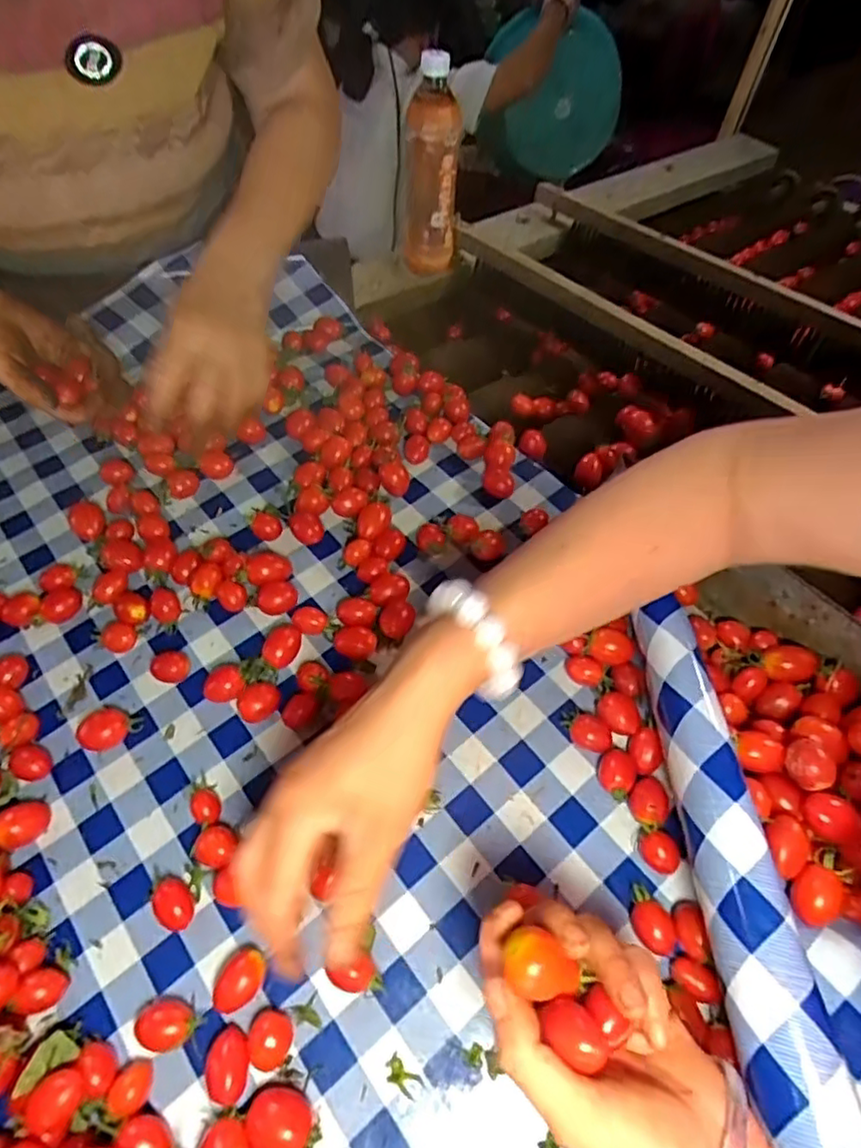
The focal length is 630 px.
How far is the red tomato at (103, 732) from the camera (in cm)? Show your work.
Opposite edges: (76, 728), (130, 728)
Real size ≈ 3.8 cm
Apparent size = 130 - 76 = 54 px
Distance from the camera = focal length * real size / apparent size = 630 * 3.8 / 54 = 44.3 cm
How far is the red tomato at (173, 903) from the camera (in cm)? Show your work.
Opposite edges: (173, 875), (173, 932)
Real size ≈ 3.5 cm
Apparent size = 932 - 875 = 57 px
Distance from the camera = focal length * real size / apparent size = 630 * 3.5 / 57 = 38.7 cm
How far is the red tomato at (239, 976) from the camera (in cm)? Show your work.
Opposite edges: (260, 951), (217, 1011)
Real size ≈ 4.3 cm
Apparent size = sqrt((260 - 217)^2 + (1011 - 951)^2) = 74 px
Distance from the camera = focal length * real size / apparent size = 630 * 4.3 / 74 = 36.6 cm
